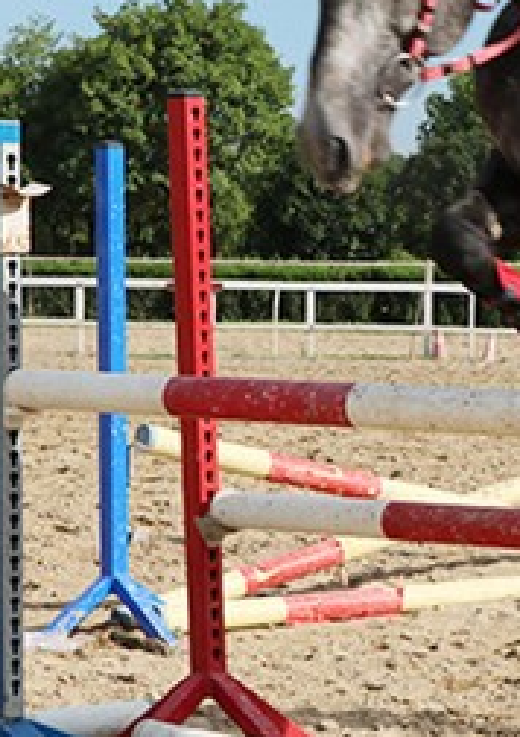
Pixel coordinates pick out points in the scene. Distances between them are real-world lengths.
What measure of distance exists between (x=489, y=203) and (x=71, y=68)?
3101cm

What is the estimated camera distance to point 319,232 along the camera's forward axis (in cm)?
2486

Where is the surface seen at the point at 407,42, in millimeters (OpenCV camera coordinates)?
(243, -536, 3067)

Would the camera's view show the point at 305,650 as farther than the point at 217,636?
Yes

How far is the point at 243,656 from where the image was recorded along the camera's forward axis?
17.2 ft

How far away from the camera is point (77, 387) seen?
12.1 feet

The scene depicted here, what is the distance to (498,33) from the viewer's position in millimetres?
3568

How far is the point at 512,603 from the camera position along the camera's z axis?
599 cm

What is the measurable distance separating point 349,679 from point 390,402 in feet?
6.36

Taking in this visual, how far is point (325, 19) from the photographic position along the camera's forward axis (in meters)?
2.99

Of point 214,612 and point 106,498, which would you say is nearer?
point 214,612

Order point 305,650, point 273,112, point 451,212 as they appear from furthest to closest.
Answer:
point 273,112
point 305,650
point 451,212

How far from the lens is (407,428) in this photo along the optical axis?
10.5 feet

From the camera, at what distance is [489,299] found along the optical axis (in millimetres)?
3396

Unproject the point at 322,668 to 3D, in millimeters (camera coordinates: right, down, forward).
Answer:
(171, 814, 5085)

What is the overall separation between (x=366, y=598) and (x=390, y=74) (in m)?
2.62

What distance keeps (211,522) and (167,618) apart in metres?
1.54

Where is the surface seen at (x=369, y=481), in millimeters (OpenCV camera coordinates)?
(329, 338, 5609)

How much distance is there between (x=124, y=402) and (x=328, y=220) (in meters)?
21.4

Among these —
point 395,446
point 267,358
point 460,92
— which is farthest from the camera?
point 267,358

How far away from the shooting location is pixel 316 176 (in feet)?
9.49

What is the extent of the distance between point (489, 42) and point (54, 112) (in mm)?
31476
